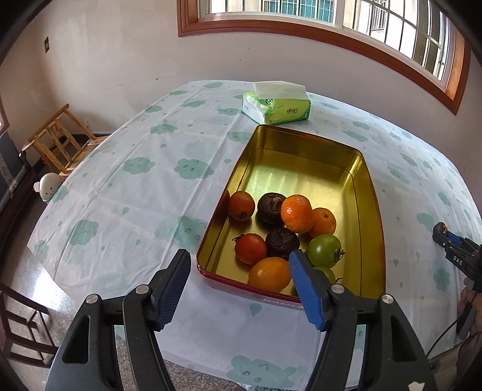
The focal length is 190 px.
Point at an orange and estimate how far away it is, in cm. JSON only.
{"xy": [297, 212], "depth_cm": 17.2}
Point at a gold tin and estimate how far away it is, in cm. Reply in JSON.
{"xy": [288, 162], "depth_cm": 29.0}
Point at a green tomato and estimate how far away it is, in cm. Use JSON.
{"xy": [325, 251], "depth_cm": 16.5}
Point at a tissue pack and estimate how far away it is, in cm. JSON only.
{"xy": [275, 102], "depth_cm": 33.0}
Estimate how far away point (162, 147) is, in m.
0.317
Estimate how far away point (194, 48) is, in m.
0.672
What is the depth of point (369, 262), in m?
0.165
